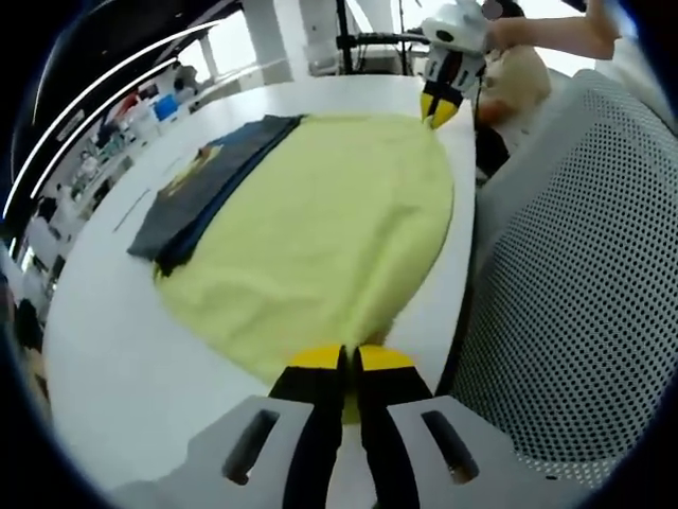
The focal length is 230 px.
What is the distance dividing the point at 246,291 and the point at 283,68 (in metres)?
4.142

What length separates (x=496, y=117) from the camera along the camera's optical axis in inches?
23.94

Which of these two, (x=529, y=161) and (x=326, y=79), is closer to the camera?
(x=529, y=161)

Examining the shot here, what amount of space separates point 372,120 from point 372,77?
0.354m

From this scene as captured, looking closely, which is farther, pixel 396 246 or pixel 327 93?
pixel 327 93

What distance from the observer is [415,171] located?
20.7cm

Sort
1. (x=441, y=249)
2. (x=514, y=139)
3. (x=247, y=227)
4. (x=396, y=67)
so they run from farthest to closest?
(x=396, y=67) → (x=514, y=139) → (x=247, y=227) → (x=441, y=249)

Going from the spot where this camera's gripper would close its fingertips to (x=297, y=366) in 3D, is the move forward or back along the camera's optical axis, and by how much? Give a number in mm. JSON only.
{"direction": "back", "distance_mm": 36}

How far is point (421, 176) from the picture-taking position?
0.202 meters

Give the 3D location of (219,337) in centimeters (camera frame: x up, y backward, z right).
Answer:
(-6.3, -13.4, -9.3)

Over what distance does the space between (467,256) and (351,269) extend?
0.281ft

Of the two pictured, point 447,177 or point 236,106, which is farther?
point 236,106

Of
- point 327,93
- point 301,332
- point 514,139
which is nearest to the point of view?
point 301,332

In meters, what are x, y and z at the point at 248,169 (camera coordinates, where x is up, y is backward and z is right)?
(0.103, -0.257, -0.129)

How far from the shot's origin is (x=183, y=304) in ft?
0.498

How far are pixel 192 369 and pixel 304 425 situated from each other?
0.133 meters

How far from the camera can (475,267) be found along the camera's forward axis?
0.155 meters

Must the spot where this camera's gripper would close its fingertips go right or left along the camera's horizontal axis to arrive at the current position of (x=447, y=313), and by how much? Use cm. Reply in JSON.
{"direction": "right", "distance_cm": 6.4}

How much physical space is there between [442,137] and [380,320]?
0.243 m

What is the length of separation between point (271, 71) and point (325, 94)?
351.5 cm

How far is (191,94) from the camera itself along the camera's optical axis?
234.9cm

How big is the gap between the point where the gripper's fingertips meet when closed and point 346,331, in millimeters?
4

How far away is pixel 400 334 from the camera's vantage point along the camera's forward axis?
0.125 meters

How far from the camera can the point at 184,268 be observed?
17.5 centimetres

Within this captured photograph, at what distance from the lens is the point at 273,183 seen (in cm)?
22.9

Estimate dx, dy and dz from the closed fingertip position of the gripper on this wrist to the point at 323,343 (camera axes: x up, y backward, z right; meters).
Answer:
(-0.005, -0.001, -0.012)

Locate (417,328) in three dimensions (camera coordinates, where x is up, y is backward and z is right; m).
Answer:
(-0.047, -0.125, 0.041)
